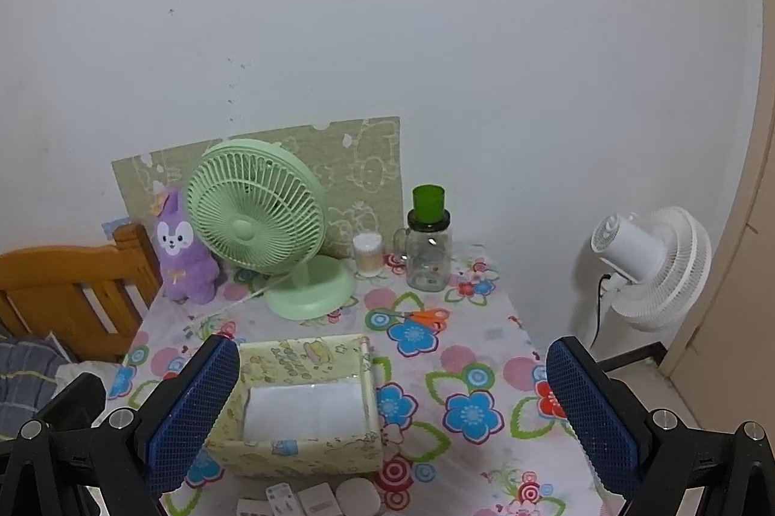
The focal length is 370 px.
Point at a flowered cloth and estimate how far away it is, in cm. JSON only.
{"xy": [486, 463], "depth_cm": 37.8}
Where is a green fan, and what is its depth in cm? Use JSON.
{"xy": [255, 202], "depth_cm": 44.9}
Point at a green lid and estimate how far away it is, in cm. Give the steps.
Location: (426, 197)
Endpoints: (428, 184), (428, 223)
Size in pixels = 223 - 184 = 39 px
Physical size ≈ 6.3 cm
Depth = focal length × physical size / size in pixels = 370 × 6.3 / 39 = 59.8 cm
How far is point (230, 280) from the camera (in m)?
0.723
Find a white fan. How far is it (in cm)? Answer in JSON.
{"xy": [661, 254], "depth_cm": 63.7}
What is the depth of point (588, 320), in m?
1.012
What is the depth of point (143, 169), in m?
0.621
